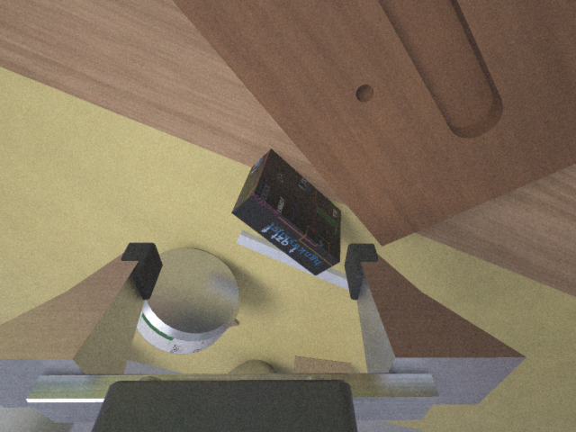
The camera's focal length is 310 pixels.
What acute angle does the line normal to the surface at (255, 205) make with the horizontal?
90 deg
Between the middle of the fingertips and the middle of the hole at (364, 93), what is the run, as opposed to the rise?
5.1 cm
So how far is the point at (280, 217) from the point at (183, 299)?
12.0 cm
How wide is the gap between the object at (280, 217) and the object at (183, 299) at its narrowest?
9.0 cm
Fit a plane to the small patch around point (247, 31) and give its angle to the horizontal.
0 deg
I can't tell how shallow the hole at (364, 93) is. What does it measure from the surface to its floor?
0.6 cm
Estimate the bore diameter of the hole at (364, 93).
0.8 cm
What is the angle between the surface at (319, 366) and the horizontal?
90 deg
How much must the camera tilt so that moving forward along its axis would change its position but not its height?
50 deg
